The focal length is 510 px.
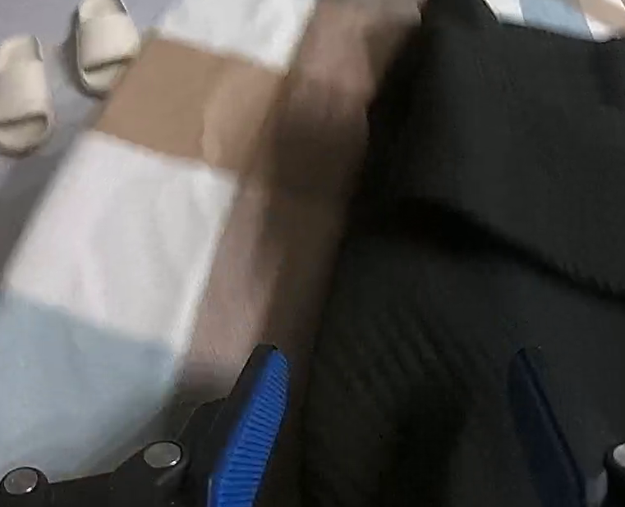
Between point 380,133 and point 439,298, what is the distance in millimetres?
90

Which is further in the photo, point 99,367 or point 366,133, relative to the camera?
point 366,133

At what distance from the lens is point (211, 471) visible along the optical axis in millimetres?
79

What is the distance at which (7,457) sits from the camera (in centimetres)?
13.3

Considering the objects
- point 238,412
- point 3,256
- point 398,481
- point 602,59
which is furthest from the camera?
point 3,256

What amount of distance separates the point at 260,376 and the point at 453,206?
0.100 meters

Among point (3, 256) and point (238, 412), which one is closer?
point (238, 412)

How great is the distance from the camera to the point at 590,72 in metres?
0.298

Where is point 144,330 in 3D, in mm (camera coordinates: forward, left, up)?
(167, 59, -26)

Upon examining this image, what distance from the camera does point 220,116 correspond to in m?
0.219

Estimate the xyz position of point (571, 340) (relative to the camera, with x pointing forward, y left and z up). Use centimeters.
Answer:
(17.6, -9.9, -3.5)

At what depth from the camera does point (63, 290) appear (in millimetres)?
165

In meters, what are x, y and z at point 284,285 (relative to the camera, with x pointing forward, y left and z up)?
(0.187, 0.010, -0.012)

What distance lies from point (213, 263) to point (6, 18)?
1.151 meters

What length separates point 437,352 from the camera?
0.160 meters

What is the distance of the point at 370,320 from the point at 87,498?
11.1 centimetres

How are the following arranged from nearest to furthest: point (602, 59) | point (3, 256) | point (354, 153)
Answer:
point (354, 153) → point (602, 59) → point (3, 256)

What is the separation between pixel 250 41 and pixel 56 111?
763mm

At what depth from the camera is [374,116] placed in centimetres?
23.5

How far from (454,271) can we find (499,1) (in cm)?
27.5

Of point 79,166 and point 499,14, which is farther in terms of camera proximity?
point 499,14

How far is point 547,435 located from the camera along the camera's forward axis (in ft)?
0.268

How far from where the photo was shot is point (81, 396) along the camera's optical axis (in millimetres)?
150
